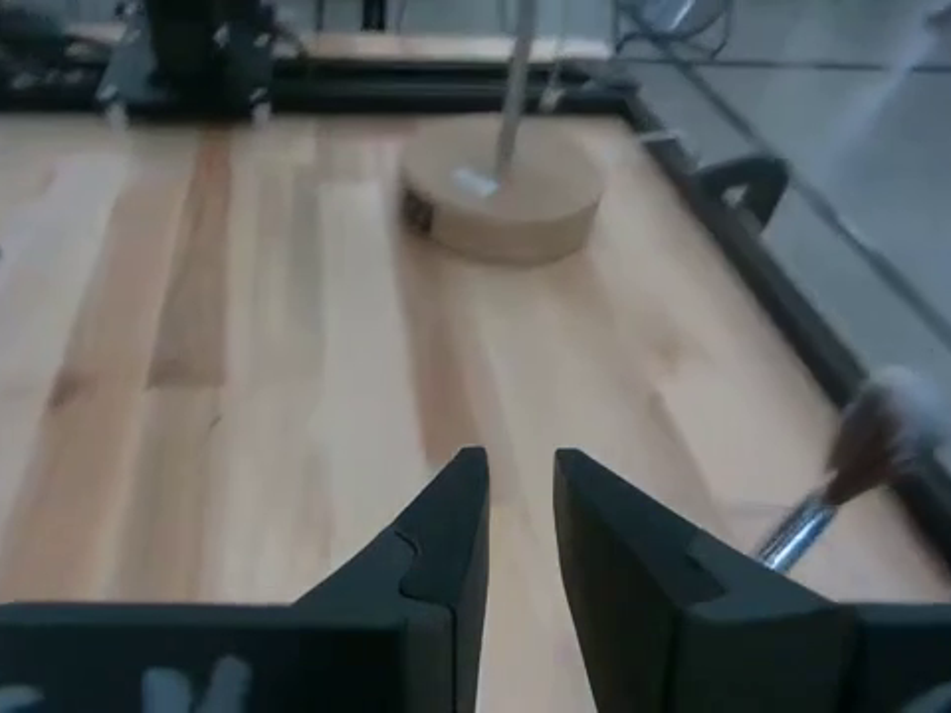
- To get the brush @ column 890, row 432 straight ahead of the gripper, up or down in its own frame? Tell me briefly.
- It's down in the gripper's frame.
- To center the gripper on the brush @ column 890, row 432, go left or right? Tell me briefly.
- Going by the photo, right.
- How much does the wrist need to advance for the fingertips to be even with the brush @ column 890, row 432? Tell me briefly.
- 0.060 m along the approach axis.
